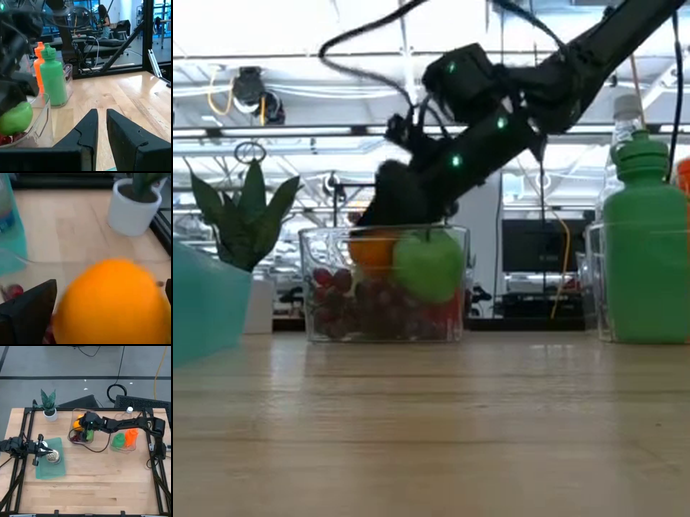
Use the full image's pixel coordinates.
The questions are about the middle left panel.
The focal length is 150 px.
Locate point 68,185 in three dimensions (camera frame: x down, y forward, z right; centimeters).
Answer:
(-18.4, 38.9, -4.3)

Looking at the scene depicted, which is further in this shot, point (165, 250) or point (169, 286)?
point (165, 250)

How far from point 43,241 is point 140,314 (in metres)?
0.23

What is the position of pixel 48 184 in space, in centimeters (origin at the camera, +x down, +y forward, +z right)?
(-18.0, 38.2, -8.9)

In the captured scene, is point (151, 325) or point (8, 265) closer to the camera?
point (151, 325)

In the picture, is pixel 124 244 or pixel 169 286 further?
pixel 124 244

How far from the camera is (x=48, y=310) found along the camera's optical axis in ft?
0.31

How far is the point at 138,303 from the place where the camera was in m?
0.09

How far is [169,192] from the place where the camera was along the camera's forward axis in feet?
7.21

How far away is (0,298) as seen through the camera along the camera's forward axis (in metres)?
0.21

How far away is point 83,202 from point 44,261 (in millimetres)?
187

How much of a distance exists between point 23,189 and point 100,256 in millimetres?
263

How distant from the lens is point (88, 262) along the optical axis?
0.847 ft

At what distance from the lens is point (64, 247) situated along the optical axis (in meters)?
0.28

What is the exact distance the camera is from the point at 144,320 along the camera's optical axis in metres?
0.08

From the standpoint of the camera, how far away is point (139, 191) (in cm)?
26.6
